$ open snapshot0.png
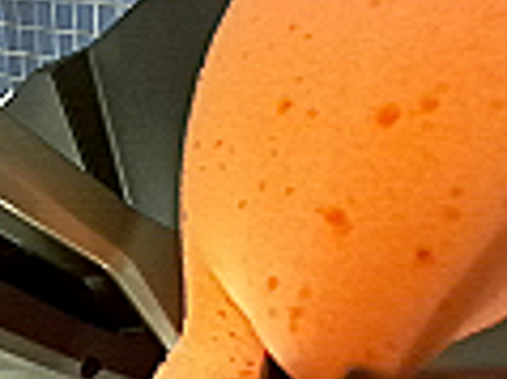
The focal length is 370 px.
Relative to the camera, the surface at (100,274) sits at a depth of 166 millimeters.
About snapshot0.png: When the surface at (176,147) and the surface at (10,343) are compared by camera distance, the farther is the surface at (176,147).
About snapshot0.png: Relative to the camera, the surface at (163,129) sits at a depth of 344 millimeters.
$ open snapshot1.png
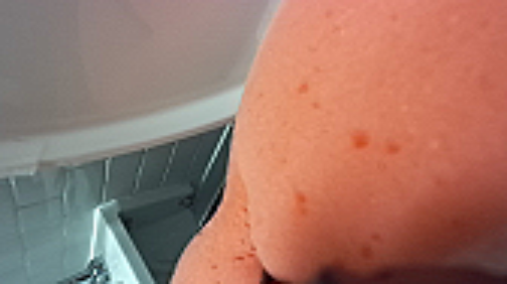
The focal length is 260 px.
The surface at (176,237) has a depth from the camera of 794 millimeters.
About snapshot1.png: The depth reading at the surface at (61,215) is 595 millimeters.
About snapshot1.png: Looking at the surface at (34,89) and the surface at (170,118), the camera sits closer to the surface at (34,89).
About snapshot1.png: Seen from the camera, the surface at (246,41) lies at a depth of 167 millimeters.
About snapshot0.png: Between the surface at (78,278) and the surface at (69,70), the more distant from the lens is the surface at (69,70).
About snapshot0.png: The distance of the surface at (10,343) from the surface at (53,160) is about 73 millimeters.
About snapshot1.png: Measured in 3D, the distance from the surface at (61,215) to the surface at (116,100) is 586 millimeters.
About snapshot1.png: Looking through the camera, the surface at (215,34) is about 158 millimeters away.
